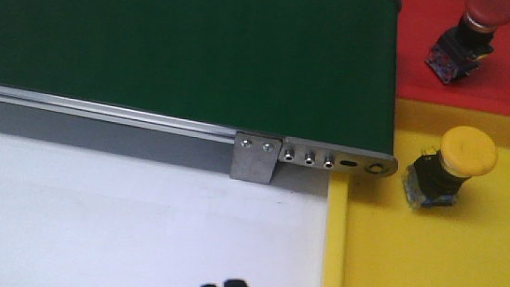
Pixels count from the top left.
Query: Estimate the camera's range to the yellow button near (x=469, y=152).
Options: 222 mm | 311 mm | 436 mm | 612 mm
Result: 311 mm
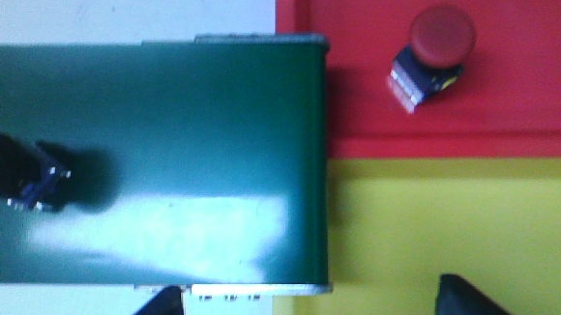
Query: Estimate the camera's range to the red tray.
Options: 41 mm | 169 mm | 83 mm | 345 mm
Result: 345 mm
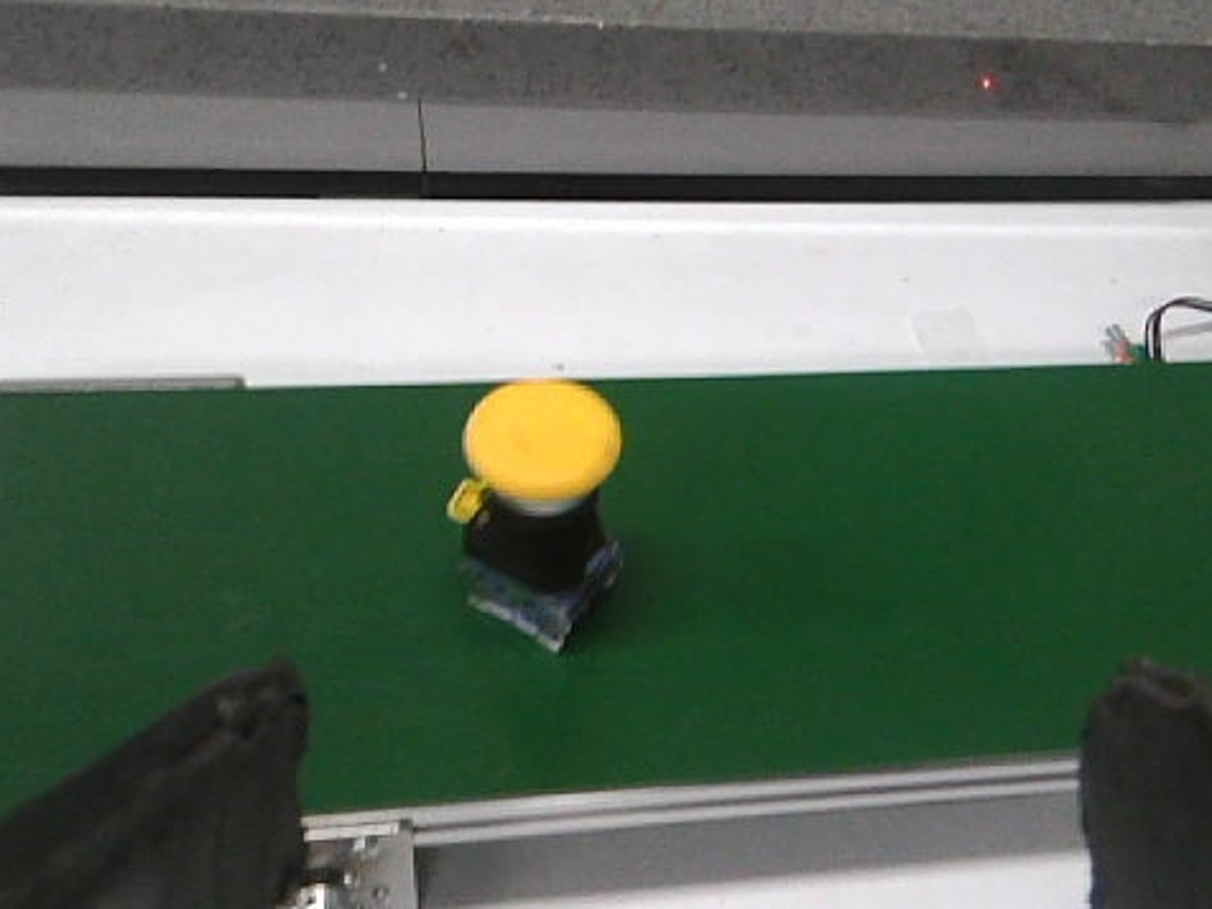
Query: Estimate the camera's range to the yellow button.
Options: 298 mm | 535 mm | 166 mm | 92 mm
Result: 298 mm
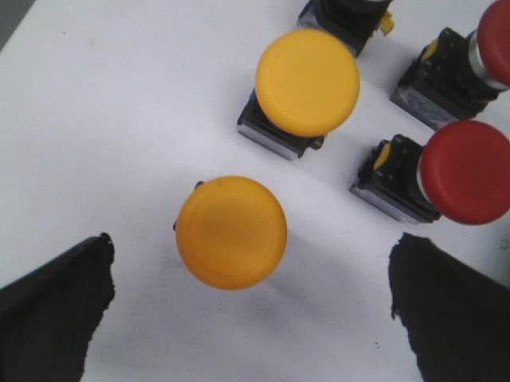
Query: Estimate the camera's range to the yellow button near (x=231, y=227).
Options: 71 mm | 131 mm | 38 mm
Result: 131 mm
